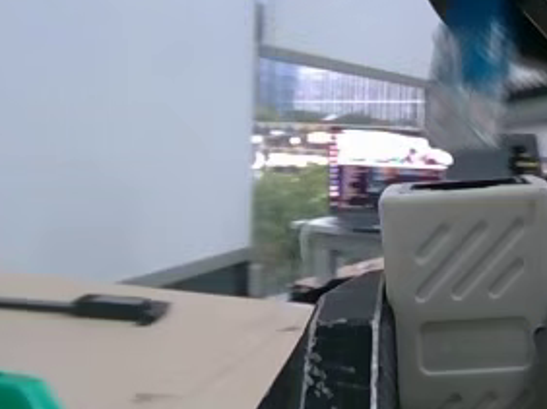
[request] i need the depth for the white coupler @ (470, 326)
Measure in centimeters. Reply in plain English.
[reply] About 8 cm from the camera.
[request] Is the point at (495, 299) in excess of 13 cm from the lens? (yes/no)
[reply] no
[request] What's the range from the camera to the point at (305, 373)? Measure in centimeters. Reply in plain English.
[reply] I'd say 7 cm.
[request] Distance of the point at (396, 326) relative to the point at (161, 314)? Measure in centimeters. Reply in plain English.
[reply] Around 58 cm.
